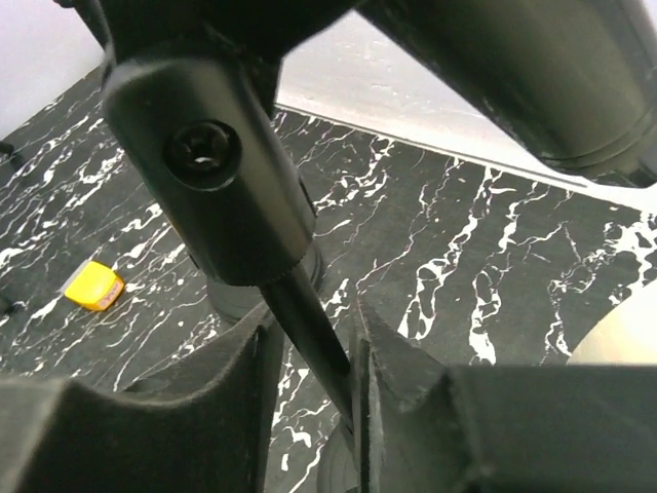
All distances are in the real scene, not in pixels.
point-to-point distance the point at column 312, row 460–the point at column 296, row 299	254 millimeters.
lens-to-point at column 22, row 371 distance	430 millimeters.
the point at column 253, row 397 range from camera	93 millimeters.
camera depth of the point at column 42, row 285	495 millimeters.
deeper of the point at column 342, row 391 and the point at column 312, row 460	The point at column 312, row 460.
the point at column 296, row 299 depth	107 millimeters.
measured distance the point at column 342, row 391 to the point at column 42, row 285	482 millimeters.
